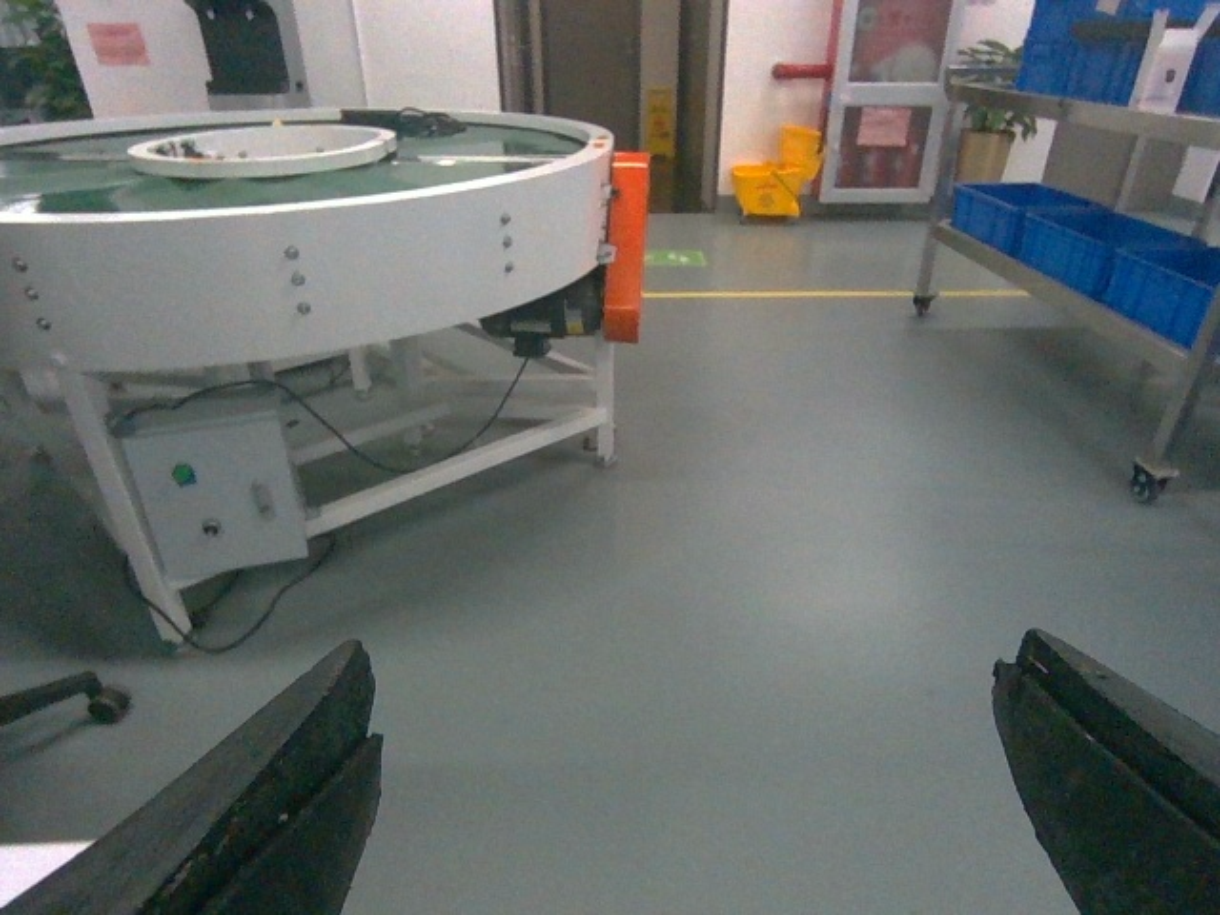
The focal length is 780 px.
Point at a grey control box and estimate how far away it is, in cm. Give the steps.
Position in the image: (212, 496)
Edges: (193, 403), (237, 569)
Size in pixels = sqrt((237 - 193)^2 + (569 - 403)^2) = 172 px
Actual size ≈ 33.6 cm
Depth = focal length * actual size / size in pixels = 780 * 33.6 / 172 = 152.4 cm
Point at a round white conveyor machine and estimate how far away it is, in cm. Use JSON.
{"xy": [307, 229], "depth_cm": 121.0}
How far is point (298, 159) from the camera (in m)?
1.651
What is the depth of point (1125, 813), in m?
0.081
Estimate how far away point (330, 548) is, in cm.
185.8
